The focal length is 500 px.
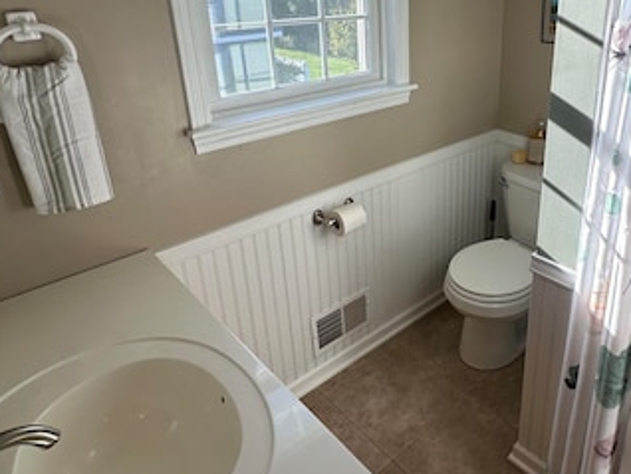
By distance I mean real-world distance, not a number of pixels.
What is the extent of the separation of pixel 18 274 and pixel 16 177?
0.24 metres

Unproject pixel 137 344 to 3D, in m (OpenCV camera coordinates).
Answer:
(-0.35, 0.21, 1.22)

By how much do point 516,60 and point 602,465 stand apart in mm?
1625

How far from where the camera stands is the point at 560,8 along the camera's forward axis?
40.5 inches

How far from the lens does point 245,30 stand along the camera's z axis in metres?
1.58

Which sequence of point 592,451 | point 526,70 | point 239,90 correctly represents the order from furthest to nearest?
point 526,70, point 239,90, point 592,451

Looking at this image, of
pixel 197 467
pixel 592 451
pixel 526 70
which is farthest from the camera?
pixel 526 70

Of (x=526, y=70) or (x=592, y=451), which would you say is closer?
(x=592, y=451)

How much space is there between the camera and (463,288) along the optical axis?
186cm

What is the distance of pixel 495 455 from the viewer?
1.75 meters

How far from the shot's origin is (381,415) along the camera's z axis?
1991 millimetres

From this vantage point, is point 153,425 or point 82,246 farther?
point 82,246

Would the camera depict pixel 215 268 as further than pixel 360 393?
No

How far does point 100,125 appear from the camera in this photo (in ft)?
4.63

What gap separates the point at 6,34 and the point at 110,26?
0.21 metres

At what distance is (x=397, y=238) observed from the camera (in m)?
2.15

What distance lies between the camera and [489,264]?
194cm

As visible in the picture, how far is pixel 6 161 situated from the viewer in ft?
4.41

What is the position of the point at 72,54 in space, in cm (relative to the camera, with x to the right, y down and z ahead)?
(-54, -43, 126)

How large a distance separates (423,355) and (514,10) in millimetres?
1588

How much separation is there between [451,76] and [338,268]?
0.93m

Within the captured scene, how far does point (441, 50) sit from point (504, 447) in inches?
59.6

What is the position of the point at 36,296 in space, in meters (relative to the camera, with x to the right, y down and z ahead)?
(-0.64, 0.12, 1.45)
